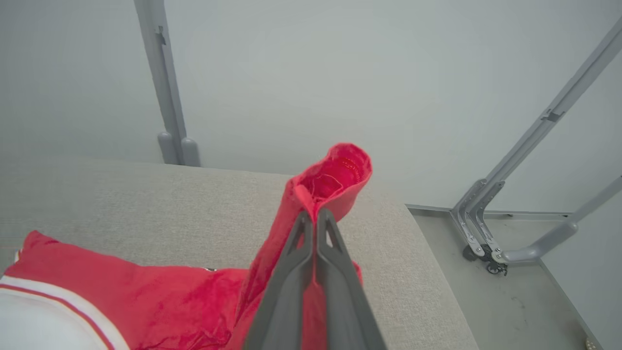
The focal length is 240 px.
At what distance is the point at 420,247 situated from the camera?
1.244ft

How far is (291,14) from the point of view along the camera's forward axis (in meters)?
0.47

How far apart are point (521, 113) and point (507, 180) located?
27.0 cm

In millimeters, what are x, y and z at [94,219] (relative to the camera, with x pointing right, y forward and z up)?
(-266, 287, -31)

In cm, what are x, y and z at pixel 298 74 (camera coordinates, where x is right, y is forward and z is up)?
(-2.9, 55.7, 28.2)

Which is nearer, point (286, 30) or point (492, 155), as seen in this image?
point (286, 30)

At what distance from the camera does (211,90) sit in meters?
0.57

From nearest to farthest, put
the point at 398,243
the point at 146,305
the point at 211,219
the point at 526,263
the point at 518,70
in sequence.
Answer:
the point at 146,305 < the point at 211,219 < the point at 398,243 < the point at 518,70 < the point at 526,263

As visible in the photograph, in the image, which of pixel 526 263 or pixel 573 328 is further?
pixel 526 263

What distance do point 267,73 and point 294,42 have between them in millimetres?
90

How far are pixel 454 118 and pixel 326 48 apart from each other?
404 millimetres

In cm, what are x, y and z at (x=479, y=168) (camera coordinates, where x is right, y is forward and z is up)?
(56.9, 79.2, 8.9)

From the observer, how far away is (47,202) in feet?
0.96

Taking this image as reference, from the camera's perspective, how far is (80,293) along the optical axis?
0.21 meters

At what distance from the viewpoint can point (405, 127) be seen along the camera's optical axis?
0.67 m

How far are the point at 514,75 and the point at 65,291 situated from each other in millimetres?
907

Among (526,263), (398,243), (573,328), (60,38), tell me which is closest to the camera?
(398,243)

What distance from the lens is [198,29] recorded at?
48.2cm

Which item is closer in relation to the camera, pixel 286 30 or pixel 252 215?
pixel 252 215

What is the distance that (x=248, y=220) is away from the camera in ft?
1.10

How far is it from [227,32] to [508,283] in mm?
1106

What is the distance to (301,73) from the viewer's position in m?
0.56

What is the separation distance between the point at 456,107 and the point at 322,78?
0.37 meters
